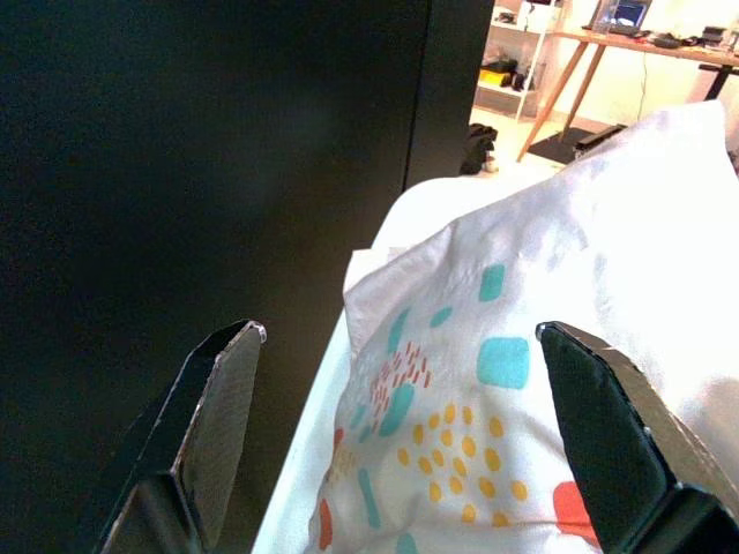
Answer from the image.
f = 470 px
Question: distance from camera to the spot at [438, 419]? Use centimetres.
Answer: It's roughly 20.8 cm from the lens.

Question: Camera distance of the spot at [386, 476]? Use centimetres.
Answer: Around 22.0 cm.

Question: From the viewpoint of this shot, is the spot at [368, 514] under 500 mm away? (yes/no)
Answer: yes

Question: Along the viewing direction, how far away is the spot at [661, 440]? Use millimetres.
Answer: Looks like 72 mm.

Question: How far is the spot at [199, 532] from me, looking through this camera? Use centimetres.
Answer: About 7.6 cm.

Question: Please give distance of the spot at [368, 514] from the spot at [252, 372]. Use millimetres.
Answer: Just about 146 mm.

